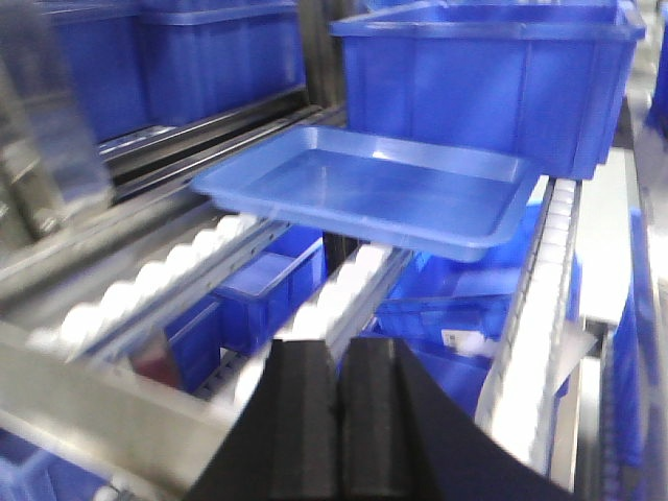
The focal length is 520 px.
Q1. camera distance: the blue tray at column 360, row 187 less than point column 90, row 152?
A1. Nope

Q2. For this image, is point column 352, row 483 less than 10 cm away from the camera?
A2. Yep

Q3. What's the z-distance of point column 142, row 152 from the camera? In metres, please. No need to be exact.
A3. About 0.64 m from the camera.

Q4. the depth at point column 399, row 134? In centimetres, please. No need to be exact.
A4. 68 cm, roughly.

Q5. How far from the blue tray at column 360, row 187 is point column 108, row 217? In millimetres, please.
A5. I get 258 mm.

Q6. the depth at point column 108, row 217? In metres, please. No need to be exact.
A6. 0.49 m from the camera.

